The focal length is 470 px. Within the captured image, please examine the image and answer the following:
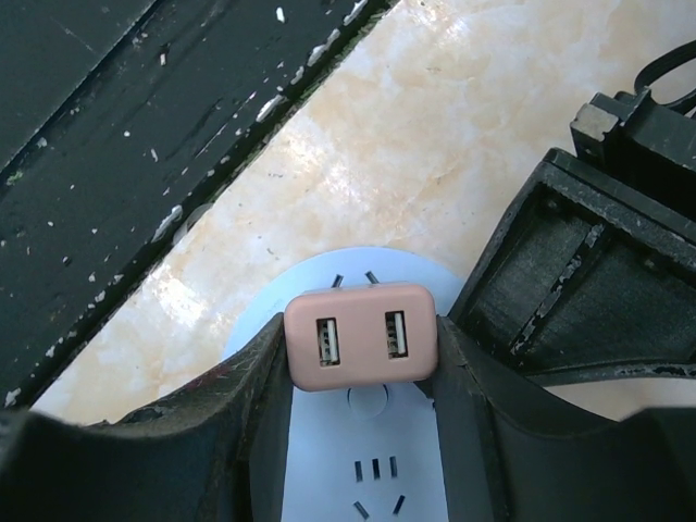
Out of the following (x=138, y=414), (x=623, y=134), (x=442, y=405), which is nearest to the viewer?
(x=138, y=414)

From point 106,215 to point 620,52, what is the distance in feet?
0.751

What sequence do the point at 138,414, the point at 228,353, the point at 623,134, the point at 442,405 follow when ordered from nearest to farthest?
the point at 138,414 < the point at 623,134 < the point at 442,405 < the point at 228,353

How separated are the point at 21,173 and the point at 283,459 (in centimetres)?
16.5

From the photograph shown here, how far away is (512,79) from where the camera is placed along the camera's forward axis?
19.7cm

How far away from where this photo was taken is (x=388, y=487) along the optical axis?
6.54 inches

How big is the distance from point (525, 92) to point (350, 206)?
90 millimetres

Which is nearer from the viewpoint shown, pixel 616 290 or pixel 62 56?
pixel 616 290

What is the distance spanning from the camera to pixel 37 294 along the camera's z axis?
0.199 metres

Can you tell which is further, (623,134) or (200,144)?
(200,144)

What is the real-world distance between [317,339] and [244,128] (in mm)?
113

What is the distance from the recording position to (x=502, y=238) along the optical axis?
0.131m

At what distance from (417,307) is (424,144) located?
98 millimetres

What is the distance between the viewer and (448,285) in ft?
0.582

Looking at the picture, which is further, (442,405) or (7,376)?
(7,376)

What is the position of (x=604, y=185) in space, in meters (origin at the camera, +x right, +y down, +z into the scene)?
(0.064, -0.019, 0.113)

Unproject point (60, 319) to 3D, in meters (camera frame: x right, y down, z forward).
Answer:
(-0.117, 0.024, 0.199)

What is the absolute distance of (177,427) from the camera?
0.067 meters

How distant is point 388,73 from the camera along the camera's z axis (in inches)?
7.82

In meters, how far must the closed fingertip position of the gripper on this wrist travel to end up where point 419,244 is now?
0.061

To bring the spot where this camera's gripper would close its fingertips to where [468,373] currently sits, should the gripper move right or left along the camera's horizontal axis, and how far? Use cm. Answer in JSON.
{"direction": "right", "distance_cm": 1.8}

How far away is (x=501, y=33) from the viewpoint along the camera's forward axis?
197 millimetres

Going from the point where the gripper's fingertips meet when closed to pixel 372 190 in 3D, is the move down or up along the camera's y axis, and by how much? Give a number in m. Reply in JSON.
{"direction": "up", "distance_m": 0.051}

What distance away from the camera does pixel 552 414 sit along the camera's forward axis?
0.073 meters

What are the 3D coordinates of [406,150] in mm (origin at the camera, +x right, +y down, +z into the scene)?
(25, -47, 198)

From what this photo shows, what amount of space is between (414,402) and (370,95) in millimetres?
126

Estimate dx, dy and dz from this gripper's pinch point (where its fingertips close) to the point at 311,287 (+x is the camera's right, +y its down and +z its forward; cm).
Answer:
(-2.0, -1.2, 2.2)
